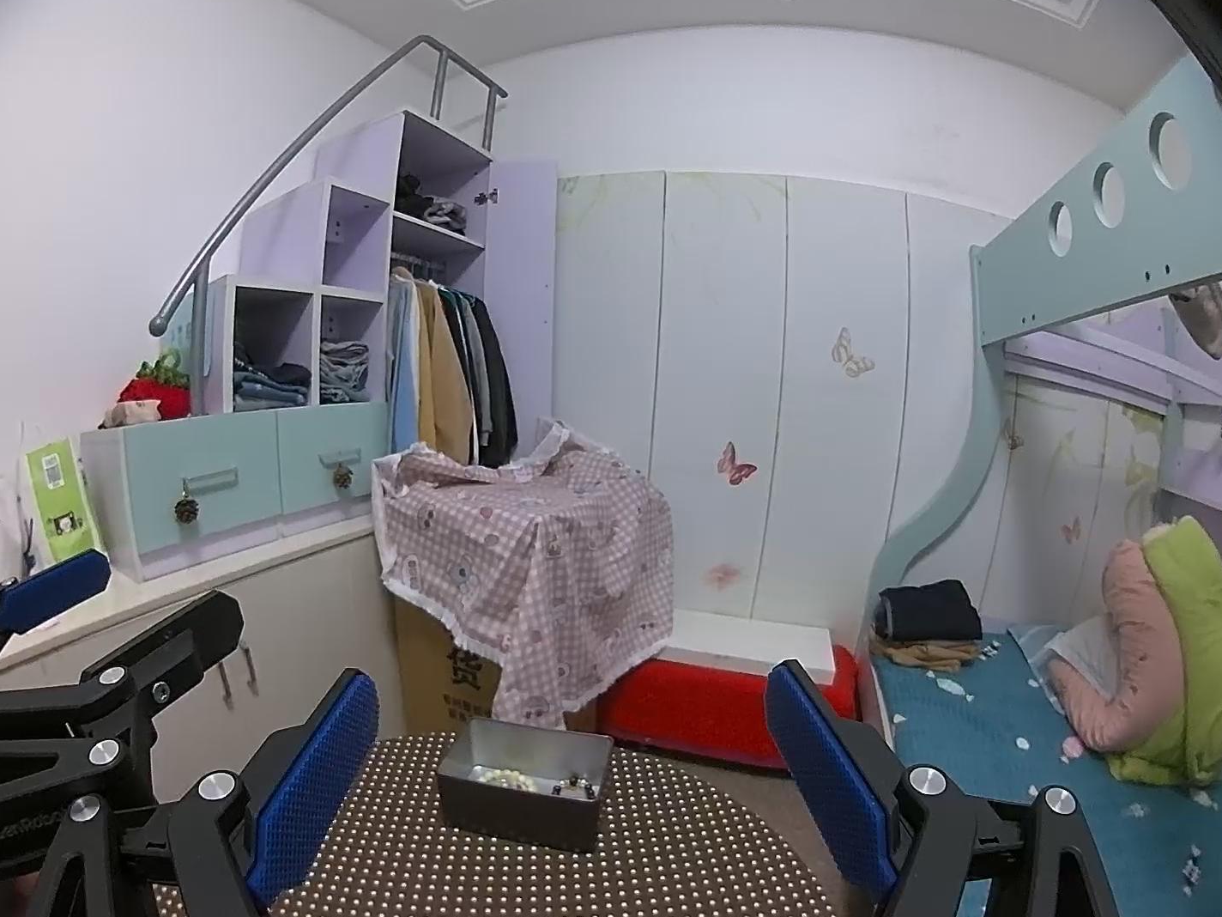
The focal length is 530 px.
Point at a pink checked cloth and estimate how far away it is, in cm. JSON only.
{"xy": [543, 560], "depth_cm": 106.9}
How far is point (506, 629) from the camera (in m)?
1.10
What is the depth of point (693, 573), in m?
1.74
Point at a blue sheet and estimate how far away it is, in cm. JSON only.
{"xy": [987, 726], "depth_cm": 90.4}
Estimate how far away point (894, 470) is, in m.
1.41
